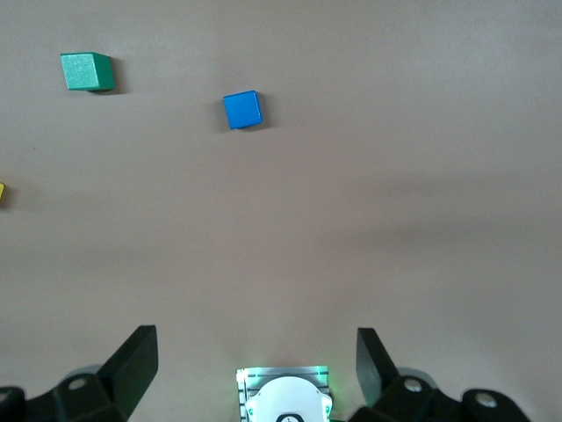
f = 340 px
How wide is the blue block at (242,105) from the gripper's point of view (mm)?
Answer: 51 millimeters
